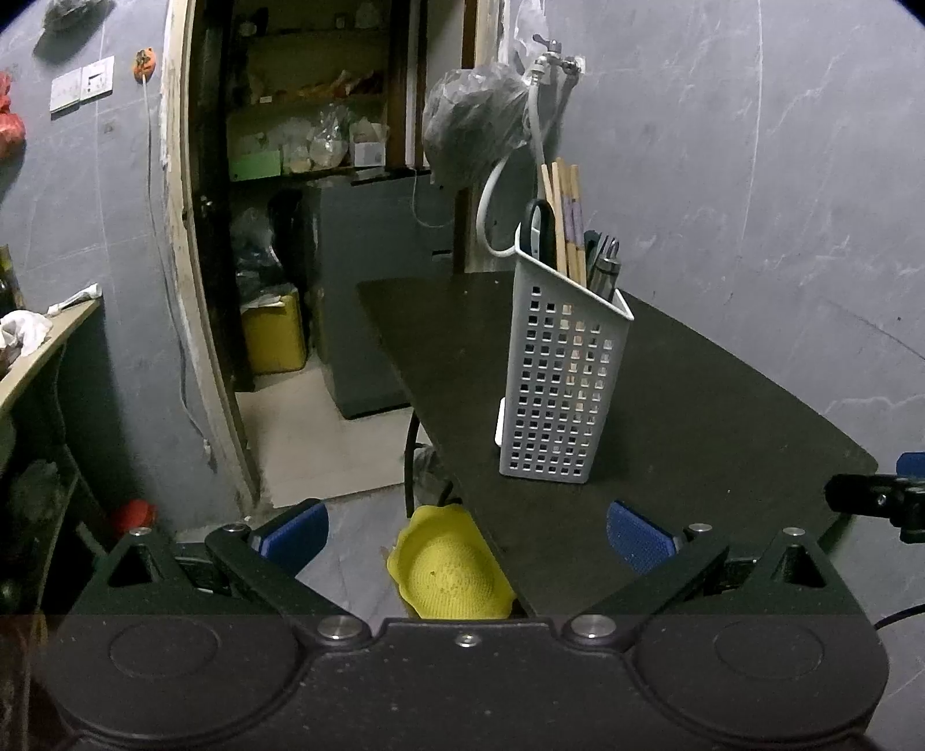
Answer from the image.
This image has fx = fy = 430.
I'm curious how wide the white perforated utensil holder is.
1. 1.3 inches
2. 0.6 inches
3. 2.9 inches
3
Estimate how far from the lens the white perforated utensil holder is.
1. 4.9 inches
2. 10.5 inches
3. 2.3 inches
2
